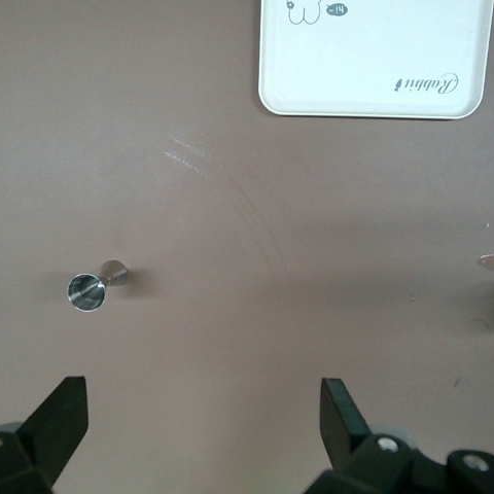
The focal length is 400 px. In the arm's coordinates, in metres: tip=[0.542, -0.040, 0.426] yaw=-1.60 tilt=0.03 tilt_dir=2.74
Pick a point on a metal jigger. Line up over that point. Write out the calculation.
Metal jigger: pixel (86, 288)
Spot straight below the gripper: (225, 258)
Gap right in the picture ≈ -0.172 m
Gap up in the picture ≈ -0.021 m
Picture right, in the arm's axes = (cos(yaw), sin(yaw)) = (cos(-1.60), sin(-1.60)) = (-0.029, -1.000)
Picture up, in the arm's axes = (-sin(yaw), cos(yaw)) = (1.000, -0.029)
Move = gap right × picture right + gap up × picture up = -0.172 × (-0.029, -1.000) + (-0.021) × (1.000, -0.029) = (-0.016, 0.173) m
Goal = tip + move = (0.542, -0.040) + (-0.016, 0.173) = (0.526, 0.133) m
Distance to move = √((-0.016)² + 0.173²) = 0.174 m
Already lined up (within 0.02 m)? 0.174 ≥ 0.02, so no
